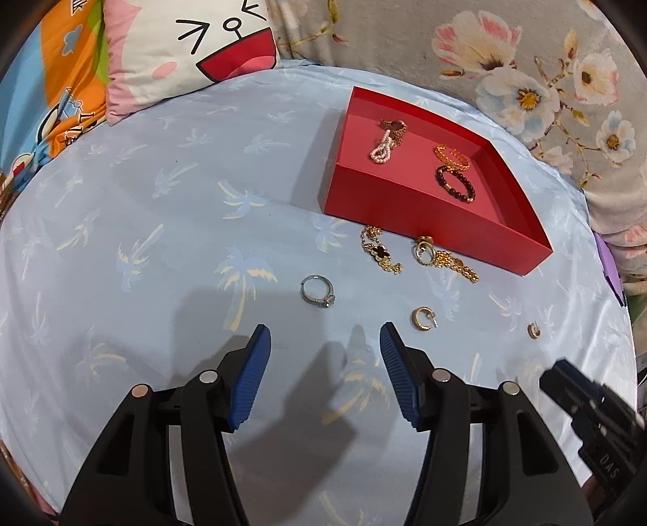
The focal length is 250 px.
**Question:** How far away does the red tray at pixel column 388, row 194 sit from the point where this was shot?
**Answer:** Approx. 17.5 cm

**Question:** Can you tell if point column 347, row 433 is more than 5 cm away from the camera? (yes/no)
**Answer:** Yes

**Question:** Depth reading at the sheet at pixel column 162, row 243?
**Answer:** Approx. 15.8 cm

**Question:** What is the direct line distance between the sheet at pixel column 162, row 243 and the red tray at pixel column 388, row 194?
**Answer:** Approx. 17.3 cm

**Question:** Could you estimate how far point column 372, row 62 is from the camera?
**Answer:** Approx. 42.0 cm

**Question:** Quick one: how much further out is point column 504, row 186 than point column 243, row 331?
**Answer:** Approx. 13.4 cm

